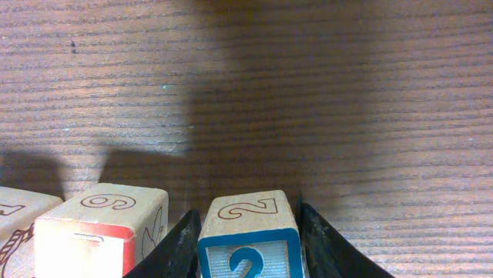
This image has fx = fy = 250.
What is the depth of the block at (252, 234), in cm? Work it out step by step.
Physical size ≈ 2.8 cm
Edge pixels: (200, 234), (298, 234)
Size in pixels = 298 - 200 = 98 px
Depth = focal length · physical size / size in pixels = 250 · 2.8 / 98 = 7.1 cm
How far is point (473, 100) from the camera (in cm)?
9.3
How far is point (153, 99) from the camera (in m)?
0.10
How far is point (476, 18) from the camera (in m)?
0.09
